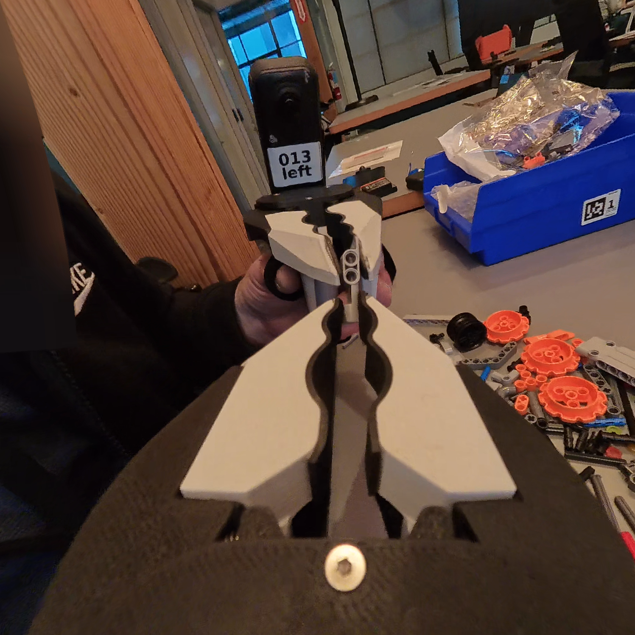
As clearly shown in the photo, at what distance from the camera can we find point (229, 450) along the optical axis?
71 mm

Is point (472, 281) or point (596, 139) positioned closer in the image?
point (472, 281)

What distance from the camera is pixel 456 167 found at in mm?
531

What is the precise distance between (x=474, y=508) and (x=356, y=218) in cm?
16.1

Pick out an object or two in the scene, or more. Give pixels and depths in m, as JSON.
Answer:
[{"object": "blue bin", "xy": [603, 172], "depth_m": 0.341}, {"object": "grey table", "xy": [559, 278], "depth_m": 0.341}]

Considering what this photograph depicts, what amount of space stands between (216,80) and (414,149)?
15.352 ft

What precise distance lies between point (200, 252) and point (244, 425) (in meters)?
0.616

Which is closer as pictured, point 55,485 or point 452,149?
point 55,485

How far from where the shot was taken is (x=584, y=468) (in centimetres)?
19.0

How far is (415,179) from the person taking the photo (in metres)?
0.625

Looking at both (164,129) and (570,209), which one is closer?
(570,209)

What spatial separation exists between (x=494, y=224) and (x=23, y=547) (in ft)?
1.480

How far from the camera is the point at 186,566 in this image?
5.0 cm

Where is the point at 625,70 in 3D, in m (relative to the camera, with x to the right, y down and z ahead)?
(1.862, -1.488, 1.942)

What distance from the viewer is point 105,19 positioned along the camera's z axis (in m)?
0.510

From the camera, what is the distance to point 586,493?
0.189 feet

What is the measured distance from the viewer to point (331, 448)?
268 mm

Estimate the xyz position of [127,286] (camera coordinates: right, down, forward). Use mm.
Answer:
(-177, -28, 347)
